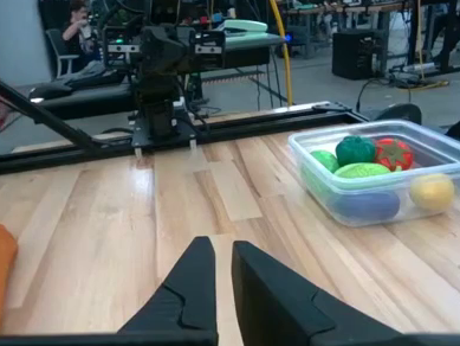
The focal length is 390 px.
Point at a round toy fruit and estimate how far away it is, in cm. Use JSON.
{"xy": [394, 155], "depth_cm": 49.2}
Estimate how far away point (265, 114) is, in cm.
85.5
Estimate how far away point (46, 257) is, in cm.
46.1
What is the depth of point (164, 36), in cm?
53.5
